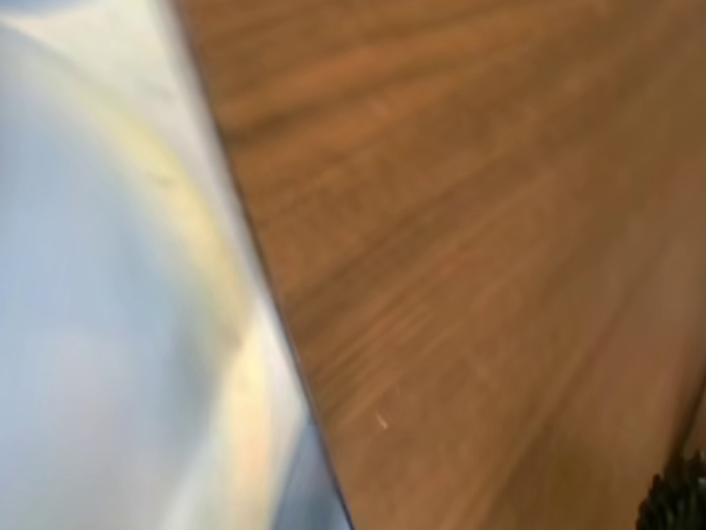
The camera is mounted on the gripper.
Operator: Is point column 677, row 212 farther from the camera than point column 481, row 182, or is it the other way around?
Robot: point column 677, row 212
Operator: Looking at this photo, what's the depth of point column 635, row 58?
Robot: 8.9in
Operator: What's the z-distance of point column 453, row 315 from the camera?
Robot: 6.6in
